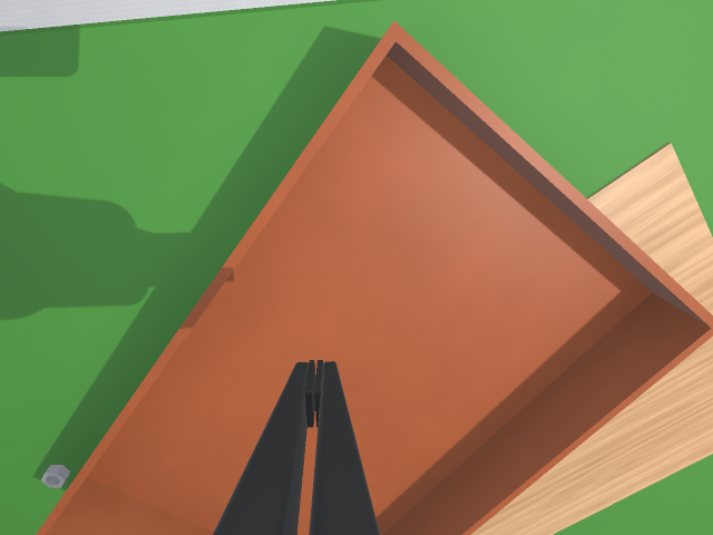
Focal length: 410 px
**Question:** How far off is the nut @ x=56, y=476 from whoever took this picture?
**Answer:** That's 26.3 cm.

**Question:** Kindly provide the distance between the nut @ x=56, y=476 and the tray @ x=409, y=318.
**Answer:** I'd say 24.8 cm.

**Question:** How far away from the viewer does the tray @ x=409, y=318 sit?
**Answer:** 23.3 cm, roughly.

